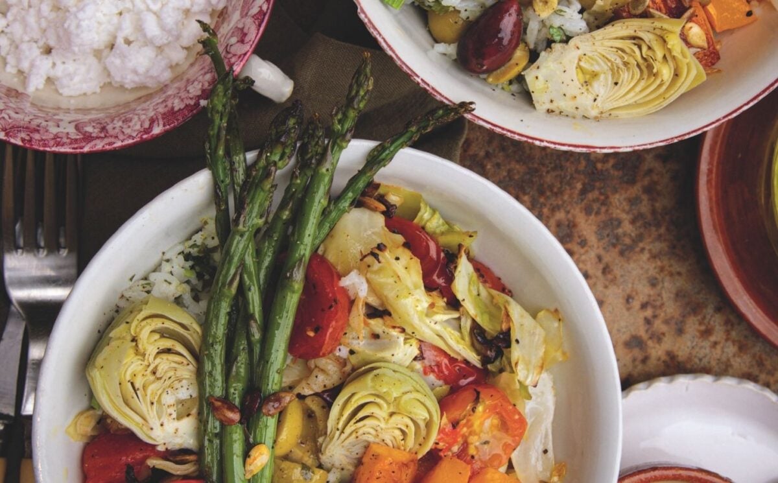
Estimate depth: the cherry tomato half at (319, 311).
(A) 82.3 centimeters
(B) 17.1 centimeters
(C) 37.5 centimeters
(C) 37.5 centimeters
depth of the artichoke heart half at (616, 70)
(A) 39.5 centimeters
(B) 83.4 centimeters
(A) 39.5 centimeters
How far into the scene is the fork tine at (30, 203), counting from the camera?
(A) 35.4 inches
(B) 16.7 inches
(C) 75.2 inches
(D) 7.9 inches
(B) 16.7 inches
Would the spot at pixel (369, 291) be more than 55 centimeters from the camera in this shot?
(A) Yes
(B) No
(B) No
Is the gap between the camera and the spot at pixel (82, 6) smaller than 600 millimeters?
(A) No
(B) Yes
(B) Yes
